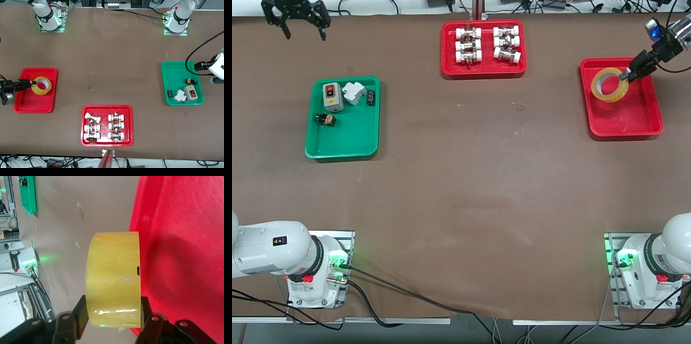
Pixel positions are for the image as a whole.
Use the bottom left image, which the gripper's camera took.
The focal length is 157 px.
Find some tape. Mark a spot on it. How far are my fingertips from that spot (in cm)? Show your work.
Where the fingertips would meet: pixel (115, 304), depth ≈ 16.4 cm
Tape: pixel (113, 270), depth ≈ 13.6 cm
Ahead = object depth - fingertip depth = 13.6 - 16.4 = -2.8 cm
Right of the fingertips ≈ 0.0 cm
Down from the fingertips ≈ -3.9 cm
Straight-line distance = sqrt(ahead^2 + right^2 + down^2) = sqrt((-2.8)^2 + 0.0^2 + (-3.9)^2) = 4.8 cm
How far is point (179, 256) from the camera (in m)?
0.229
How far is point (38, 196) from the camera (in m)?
0.777
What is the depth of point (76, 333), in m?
0.120
